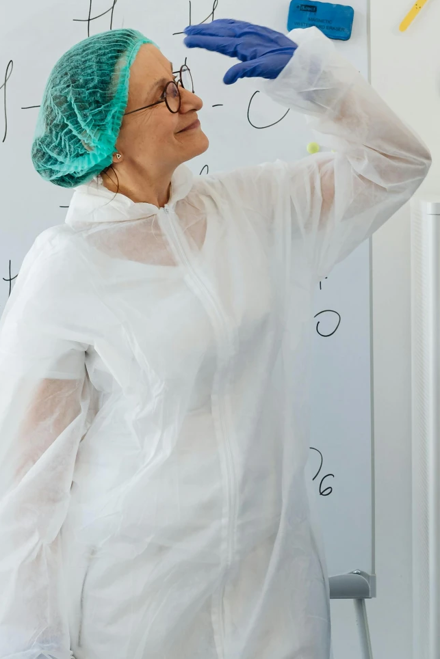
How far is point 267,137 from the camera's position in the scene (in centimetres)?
230

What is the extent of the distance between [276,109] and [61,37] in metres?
0.44

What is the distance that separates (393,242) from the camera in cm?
277

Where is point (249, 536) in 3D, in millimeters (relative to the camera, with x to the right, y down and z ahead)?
(47, 311, 1914)

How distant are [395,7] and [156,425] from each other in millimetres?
1294

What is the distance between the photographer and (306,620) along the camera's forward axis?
1.96 m

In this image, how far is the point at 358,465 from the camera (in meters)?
2.40

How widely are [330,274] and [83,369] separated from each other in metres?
0.62

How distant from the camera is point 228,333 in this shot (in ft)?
6.20

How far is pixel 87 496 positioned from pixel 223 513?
8.2 inches

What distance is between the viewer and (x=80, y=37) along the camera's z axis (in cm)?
233

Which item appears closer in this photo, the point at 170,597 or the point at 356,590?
the point at 170,597

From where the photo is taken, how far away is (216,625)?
193 cm

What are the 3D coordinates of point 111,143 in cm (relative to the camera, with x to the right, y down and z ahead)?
(-17, -29, 191)

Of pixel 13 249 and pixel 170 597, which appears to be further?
pixel 13 249

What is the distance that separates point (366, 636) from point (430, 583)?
0.52ft

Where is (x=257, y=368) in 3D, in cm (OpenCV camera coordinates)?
(6, 6, 194)

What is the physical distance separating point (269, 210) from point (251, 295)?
0.54 ft

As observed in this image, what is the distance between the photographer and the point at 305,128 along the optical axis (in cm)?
230

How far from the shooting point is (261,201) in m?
2.00
